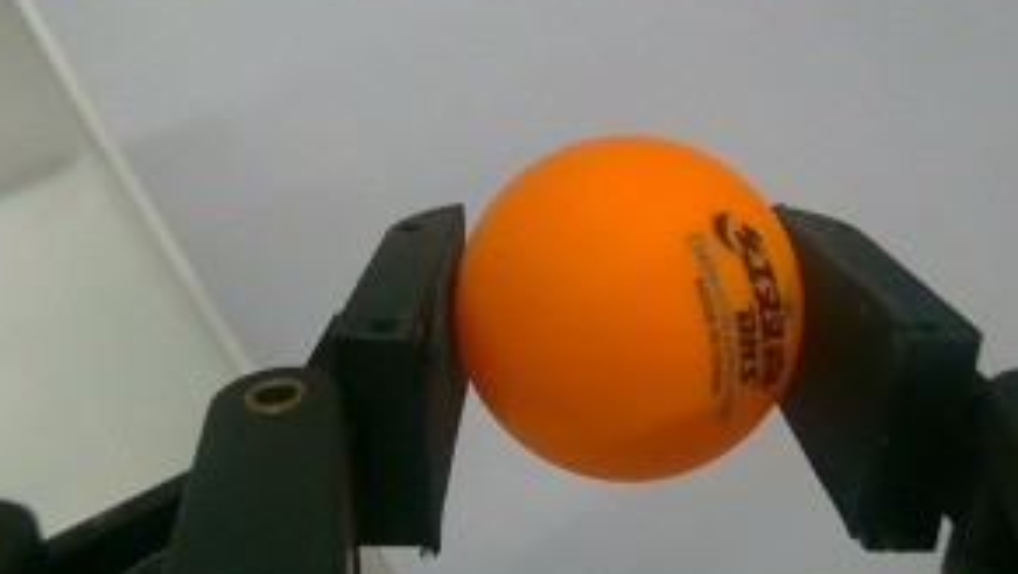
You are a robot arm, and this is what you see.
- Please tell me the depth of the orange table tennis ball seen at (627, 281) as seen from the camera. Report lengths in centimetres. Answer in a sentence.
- It's about 8.3 centimeters away.
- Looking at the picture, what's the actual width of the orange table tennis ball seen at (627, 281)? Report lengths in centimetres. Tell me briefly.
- Just about 4.0 centimeters.
